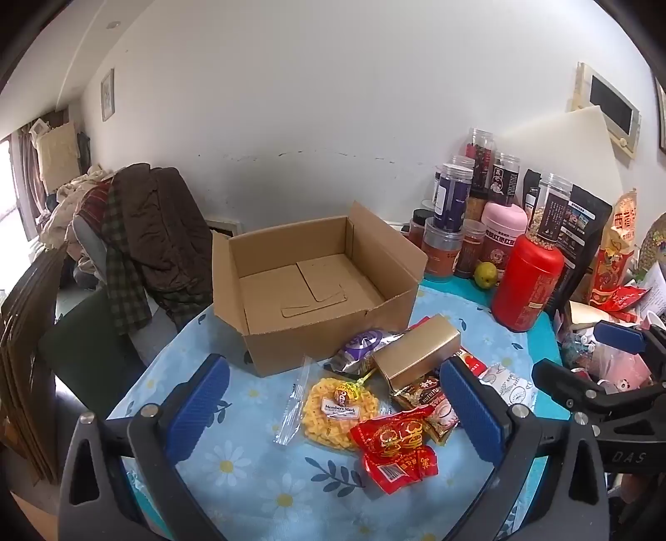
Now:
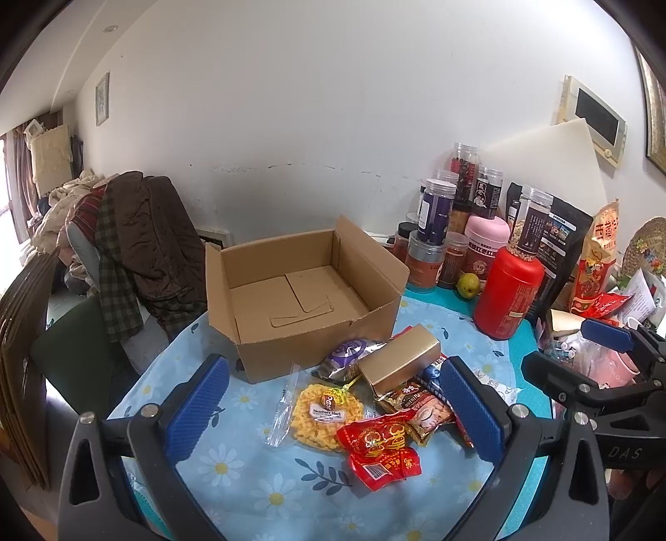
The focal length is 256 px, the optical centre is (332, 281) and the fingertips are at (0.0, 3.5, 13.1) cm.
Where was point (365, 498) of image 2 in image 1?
[378, 500]
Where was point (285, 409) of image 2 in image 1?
[295, 405]
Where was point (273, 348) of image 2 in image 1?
[284, 339]
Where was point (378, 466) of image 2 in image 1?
[394, 466]
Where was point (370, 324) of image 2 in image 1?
[386, 314]
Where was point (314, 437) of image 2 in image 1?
[326, 435]
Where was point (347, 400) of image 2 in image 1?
[362, 395]
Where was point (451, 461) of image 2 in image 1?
[468, 461]
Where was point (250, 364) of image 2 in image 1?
[259, 357]
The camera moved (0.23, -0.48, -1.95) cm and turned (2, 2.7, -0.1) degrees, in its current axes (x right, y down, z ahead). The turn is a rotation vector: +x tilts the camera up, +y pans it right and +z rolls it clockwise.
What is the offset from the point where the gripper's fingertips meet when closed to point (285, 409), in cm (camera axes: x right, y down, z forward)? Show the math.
Same point in image 1: (295, 405)
Lens distortion: too large to triangulate
Estimated depth ≈ 25.7 cm
Right of the camera ≈ -5.2 cm
Down from the camera ≈ 14.3 cm
From the fingertips = (right, down, depth) - fingertips = (-5.2, 14.3, 25.7) - (0.0, 3.5, 13.1) = (-5.2, 10.8, 12.6) cm
If I closed now, would that point be between the fingertips? no
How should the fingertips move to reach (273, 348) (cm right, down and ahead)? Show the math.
Same point in image 1: (284, 339)
Lens distortion: small
Corrected for the turn = (284, 339) rotated by (-2, -2.7, 0.1) degrees = (271, 349)
Disparity in x = 271 - 273 = -2 px, too small to triangulate
Estimated depth ≈ 28.6 cm
Right of the camera ≈ -6.8 cm
Down from the camera ≈ 7.8 cm
From the fingertips = (right, down, depth) - fingertips = (-6.8, 7.8, 28.6) - (0.0, 3.5, 13.1) = (-6.8, 4.3, 15.5) cm
If I closed now, would that point be between the fingertips? no
